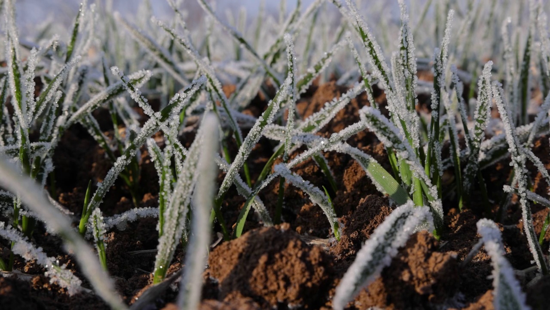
The real-world length of the clump of soil at (270, 270) comes to approximately 3.8cm.
The camera depth at the clump of soil at (270, 270) is 17.7cm.
